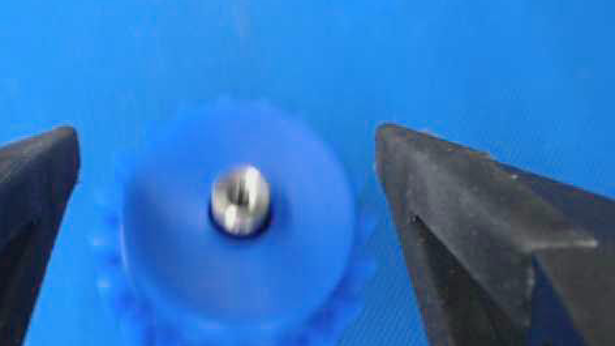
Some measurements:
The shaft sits 6.8 in from the camera.
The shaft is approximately 0.5 in in width.
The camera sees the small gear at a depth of 6.8 in.
